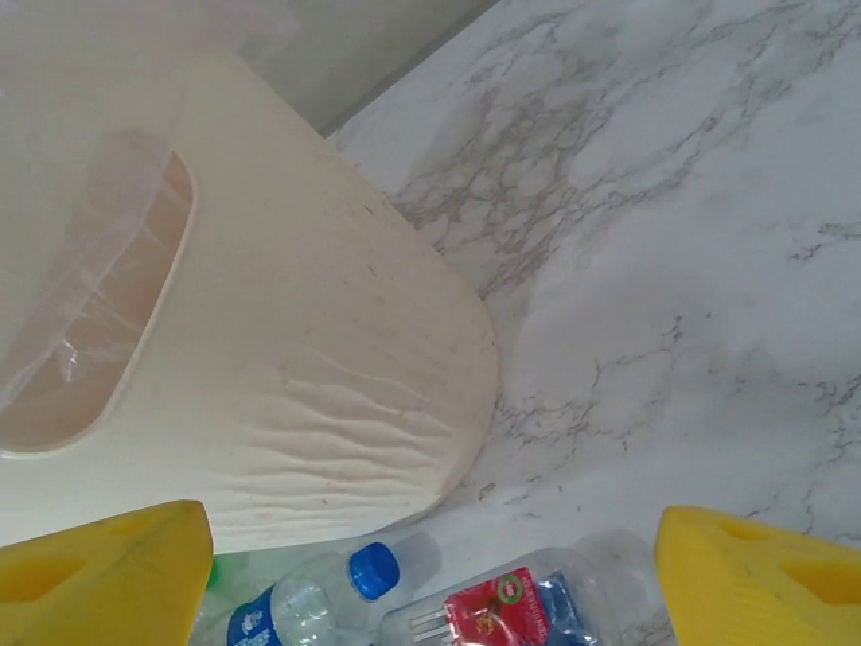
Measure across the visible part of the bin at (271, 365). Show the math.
True size ~ 21.1 cm
Edge pixels: (249, 69), (249, 549)
Apparent size = 549 - 69 = 480 px
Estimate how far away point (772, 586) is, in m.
0.064
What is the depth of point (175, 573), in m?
0.082
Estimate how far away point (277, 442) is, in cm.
20.2
